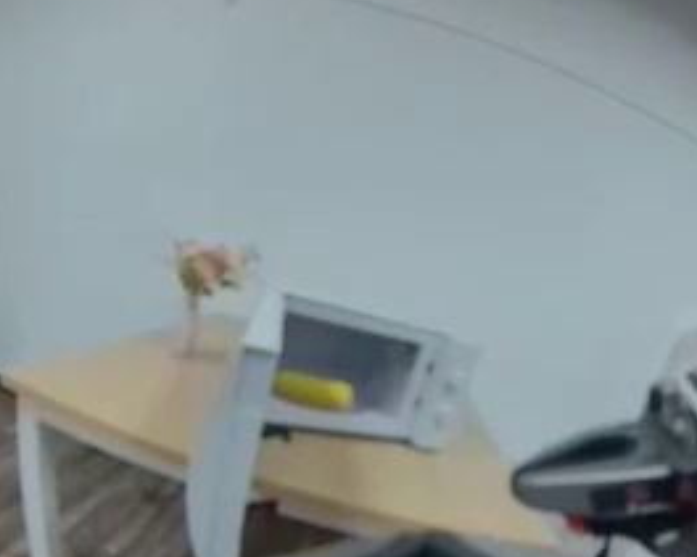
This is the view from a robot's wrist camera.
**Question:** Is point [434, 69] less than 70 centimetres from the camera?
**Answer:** no

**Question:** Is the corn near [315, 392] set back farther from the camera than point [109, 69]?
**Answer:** no

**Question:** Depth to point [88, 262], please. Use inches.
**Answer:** around 64.8 inches

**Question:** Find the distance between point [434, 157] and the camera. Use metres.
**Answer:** around 1.504 metres

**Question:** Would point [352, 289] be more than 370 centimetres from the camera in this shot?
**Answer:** no

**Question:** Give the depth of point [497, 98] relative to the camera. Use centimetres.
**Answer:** around 148.5 centimetres

